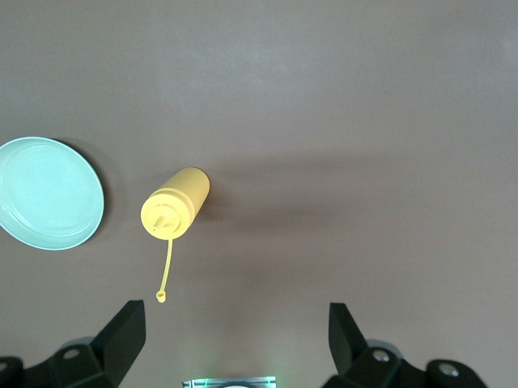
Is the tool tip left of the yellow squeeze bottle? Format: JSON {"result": false}
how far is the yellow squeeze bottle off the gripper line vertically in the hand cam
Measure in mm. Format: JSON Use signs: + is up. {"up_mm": 12}
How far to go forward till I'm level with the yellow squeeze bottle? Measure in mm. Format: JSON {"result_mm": 220}
